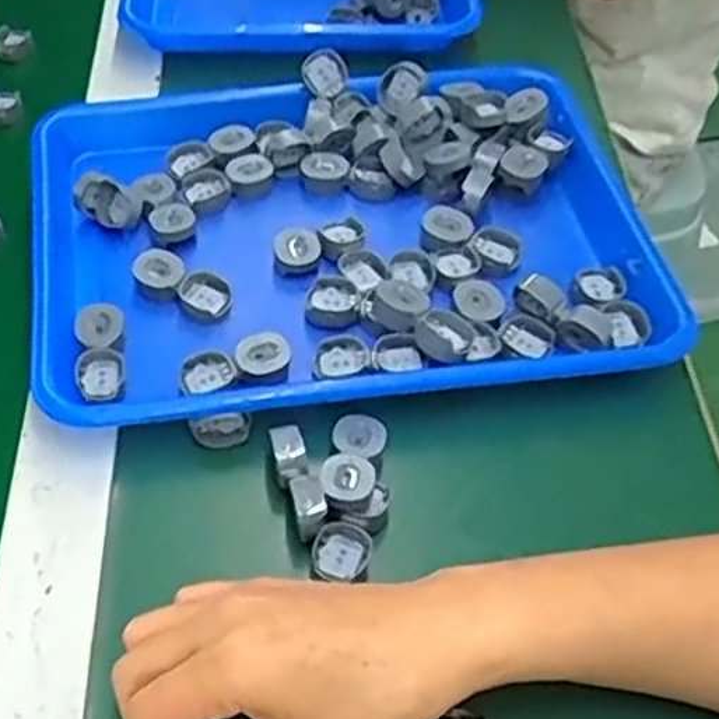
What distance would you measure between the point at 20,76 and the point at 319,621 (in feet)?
1.679

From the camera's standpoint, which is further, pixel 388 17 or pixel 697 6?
pixel 697 6

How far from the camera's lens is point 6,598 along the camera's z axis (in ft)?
1.288

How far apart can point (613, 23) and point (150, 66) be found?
1.379 feet

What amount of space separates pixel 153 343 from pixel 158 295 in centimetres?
3.1

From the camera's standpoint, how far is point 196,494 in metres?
0.441

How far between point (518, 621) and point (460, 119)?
33.9cm

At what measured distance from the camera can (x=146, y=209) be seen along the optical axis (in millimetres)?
531

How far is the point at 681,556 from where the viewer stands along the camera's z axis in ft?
1.222

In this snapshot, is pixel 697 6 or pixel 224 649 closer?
pixel 224 649

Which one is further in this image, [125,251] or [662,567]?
[125,251]

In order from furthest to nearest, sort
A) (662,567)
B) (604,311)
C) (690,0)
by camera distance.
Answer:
(690,0) → (604,311) → (662,567)

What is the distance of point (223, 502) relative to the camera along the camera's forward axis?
1.447ft

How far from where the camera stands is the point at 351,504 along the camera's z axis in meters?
0.414

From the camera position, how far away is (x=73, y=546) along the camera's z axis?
409 millimetres

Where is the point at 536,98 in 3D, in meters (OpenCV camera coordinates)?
(0.102, -0.153, 0.583)

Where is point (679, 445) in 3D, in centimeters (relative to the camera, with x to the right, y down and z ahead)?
(15.4, 4.3, 47.4)

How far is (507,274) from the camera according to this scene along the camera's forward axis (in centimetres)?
52.5

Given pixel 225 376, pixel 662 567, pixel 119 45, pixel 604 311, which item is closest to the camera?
pixel 662 567

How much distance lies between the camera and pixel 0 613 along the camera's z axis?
0.388 meters

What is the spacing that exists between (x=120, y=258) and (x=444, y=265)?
0.181 m

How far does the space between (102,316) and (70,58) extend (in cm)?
27.8

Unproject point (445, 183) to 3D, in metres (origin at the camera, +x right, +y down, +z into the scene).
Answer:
(0.048, -0.101, 0.560)
